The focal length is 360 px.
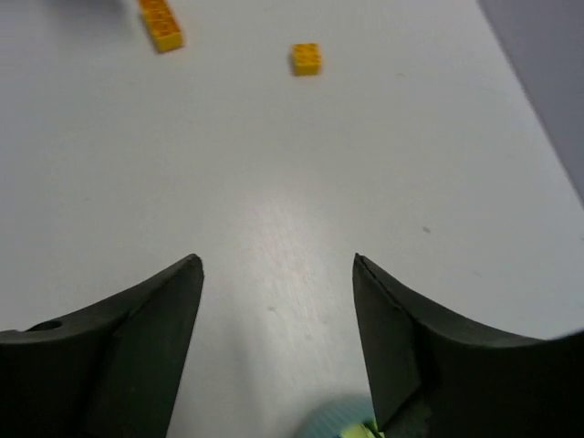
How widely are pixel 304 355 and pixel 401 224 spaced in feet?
0.59

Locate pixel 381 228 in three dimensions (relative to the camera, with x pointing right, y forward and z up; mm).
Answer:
(100, 400, -5)

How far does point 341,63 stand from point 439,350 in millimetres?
454

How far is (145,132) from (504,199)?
428mm

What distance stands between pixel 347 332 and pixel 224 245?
0.504ft

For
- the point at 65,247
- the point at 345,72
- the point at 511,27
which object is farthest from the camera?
the point at 511,27

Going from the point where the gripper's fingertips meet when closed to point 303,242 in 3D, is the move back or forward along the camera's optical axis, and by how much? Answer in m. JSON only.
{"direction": "forward", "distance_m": 0.235}

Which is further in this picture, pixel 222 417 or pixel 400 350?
pixel 222 417

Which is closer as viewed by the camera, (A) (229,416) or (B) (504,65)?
(A) (229,416)

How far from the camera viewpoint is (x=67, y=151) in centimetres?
37.7

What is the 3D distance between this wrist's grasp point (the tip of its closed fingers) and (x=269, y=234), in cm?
23.3

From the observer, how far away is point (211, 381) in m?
0.33

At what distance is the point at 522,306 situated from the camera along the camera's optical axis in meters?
0.40

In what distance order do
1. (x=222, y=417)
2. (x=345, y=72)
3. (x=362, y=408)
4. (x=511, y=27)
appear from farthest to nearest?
1. (x=511, y=27)
2. (x=345, y=72)
3. (x=222, y=417)
4. (x=362, y=408)

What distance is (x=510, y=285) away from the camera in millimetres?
402

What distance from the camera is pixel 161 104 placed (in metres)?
0.41

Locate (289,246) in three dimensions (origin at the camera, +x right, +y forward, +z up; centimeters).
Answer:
(-0.3, 38.0, -2.4)

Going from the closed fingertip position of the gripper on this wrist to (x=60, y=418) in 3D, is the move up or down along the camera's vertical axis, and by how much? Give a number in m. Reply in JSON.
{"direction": "down", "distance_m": 0.018}

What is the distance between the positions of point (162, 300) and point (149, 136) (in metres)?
0.34

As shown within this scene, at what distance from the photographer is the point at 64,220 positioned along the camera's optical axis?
357 mm

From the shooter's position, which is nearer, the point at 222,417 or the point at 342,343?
the point at 222,417

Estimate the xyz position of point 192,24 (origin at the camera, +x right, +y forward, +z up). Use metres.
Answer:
(-0.125, 0.442, 0.250)

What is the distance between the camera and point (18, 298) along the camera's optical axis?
332 millimetres

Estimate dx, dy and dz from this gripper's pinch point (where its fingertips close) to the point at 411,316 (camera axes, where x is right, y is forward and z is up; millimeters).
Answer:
(35, -64, -6)

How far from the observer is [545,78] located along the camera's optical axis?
1.495 ft

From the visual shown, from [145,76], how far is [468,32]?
0.44 meters

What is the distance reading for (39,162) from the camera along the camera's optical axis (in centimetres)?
36.9
